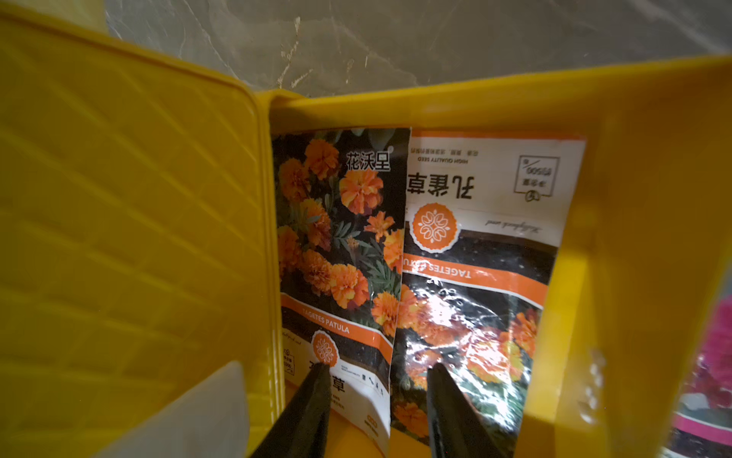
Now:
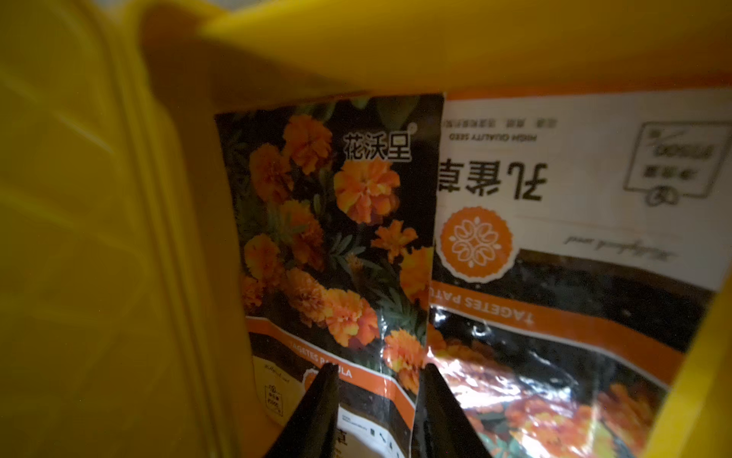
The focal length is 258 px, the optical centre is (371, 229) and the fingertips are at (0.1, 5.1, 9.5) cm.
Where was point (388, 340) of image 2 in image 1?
[375, 301]
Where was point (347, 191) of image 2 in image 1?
[348, 191]
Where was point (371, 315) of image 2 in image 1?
[364, 282]
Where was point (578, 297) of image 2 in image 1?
[495, 258]
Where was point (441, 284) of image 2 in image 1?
[411, 255]
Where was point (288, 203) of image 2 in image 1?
[306, 201]
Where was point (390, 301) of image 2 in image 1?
[377, 270]
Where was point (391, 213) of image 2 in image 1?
[377, 206]
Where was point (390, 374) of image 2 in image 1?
[377, 328]
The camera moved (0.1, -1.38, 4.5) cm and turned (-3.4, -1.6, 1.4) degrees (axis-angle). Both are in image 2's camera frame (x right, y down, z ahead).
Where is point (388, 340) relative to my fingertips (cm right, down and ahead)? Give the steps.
Match in image 1: (375, 301)
Lens distortion: small
Without the rotation = (375, 301) rotated by (3.4, 1.6, -1.4) degrees = (384, 285)
Parallax in y = 285 - 340 = -55 px
Pixels from centre = 285 - 229 = 56 px
Depth = (focal length * move down - pixels from centre * move ahead) / parallax = (258 * (-1.38) - 56 * 4.5) / (-55) = (-356.04 - 252) / (-55) = -608.04 / (-55) = 11.1 cm
Right of the camera: about 0.7 cm
Down from the camera: about 4.5 cm
From the fingertips = (right, down, depth) - fingertips = (0.7, 4.5, 11.1) - (0.1, 5.1, 9.5) = (0.6, -0.6, 1.6) cm
Is that point where the fingertips would close? no
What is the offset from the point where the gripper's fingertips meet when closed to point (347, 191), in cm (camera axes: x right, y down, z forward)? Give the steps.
Match in image 1: (348, 191)
Lens distortion: small, but non-square pixels can throw off triangulation
Estimated depth: about 10.6 cm
Right of the camera = (x - centre x) * depth / focal length = (347 - 371) * 10.6 / 258 = -1.0 cm
Down from the camera = (y - centre y) * depth / focal length = (191 - 229) * 10.6 / 258 = -1.6 cm
From the fingertips = (right, down, depth) - fingertips = (-1.0, -1.6, 10.6) - (0.1, 5.1, 9.5) = (-1.1, -6.7, 1.1) cm
Is that point where the fingertips would close? no
